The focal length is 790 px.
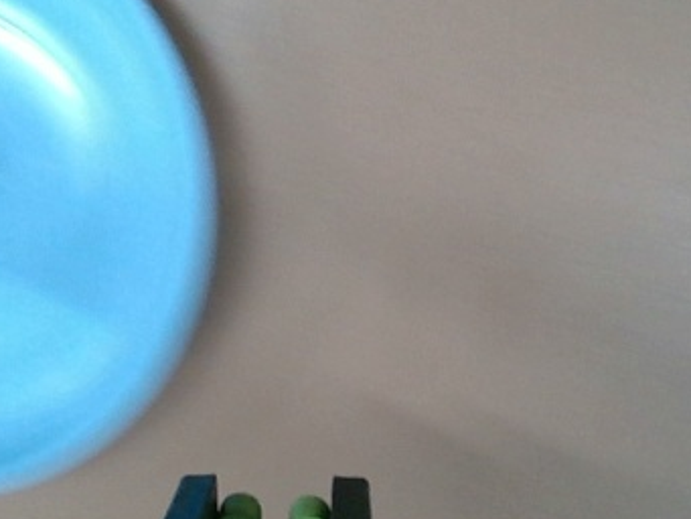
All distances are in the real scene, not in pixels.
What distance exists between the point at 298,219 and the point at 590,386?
11.1 cm

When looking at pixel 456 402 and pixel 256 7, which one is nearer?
pixel 256 7

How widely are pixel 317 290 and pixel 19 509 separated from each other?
0.14 metres

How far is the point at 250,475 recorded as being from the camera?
275mm

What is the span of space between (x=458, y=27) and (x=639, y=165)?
0.232 ft

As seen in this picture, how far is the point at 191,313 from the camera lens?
247mm

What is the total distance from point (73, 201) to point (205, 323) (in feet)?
0.19

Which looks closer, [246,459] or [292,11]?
[292,11]

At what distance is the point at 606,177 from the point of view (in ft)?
0.81

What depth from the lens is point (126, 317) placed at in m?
0.25

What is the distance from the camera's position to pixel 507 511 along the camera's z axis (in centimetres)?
27.3

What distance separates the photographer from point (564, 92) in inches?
9.58

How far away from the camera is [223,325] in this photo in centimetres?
26.4

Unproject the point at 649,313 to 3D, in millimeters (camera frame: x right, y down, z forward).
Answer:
(98, 17, 256)

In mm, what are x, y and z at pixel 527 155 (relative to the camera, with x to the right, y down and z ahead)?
(57, -33, 248)

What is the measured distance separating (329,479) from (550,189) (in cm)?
12.3

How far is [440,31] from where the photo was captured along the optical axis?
0.24m

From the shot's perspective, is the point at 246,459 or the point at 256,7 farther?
the point at 246,459

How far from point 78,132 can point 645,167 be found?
0.18 metres

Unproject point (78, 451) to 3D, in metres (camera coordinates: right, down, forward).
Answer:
(-0.087, 0.062, 0.253)

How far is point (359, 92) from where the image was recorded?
246 millimetres
